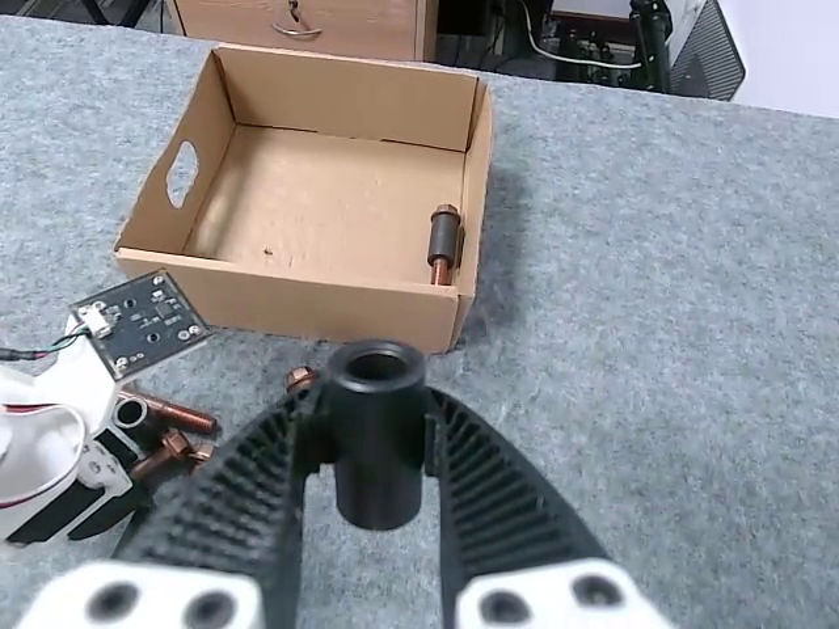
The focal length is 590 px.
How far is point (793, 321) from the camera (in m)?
0.369
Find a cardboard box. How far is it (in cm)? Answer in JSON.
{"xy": [331, 156], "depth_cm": 43.5}
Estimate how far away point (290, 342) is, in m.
0.357
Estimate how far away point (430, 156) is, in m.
0.435
